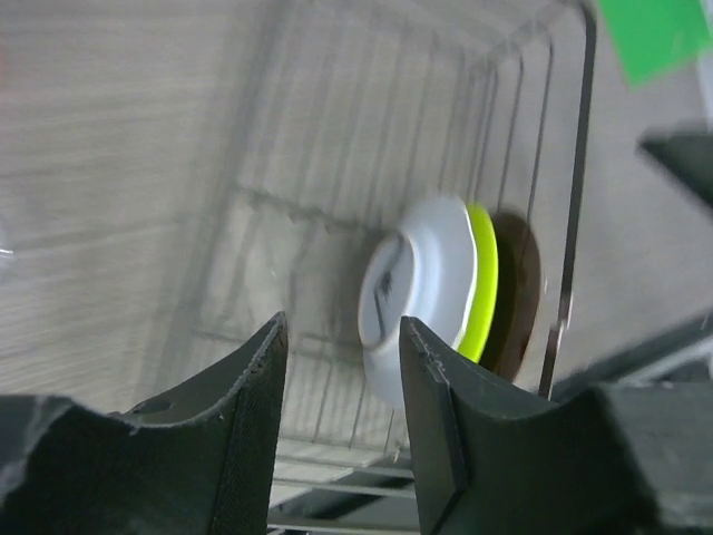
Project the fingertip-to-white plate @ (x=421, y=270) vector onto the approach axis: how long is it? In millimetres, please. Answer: 86 millimeters forward.
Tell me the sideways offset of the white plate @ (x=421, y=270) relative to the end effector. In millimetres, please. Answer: Estimate: 43 millimeters to the right.
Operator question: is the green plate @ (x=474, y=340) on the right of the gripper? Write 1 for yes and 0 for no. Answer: 1
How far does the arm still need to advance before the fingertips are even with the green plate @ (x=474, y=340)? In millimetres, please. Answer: 40 millimeters forward.
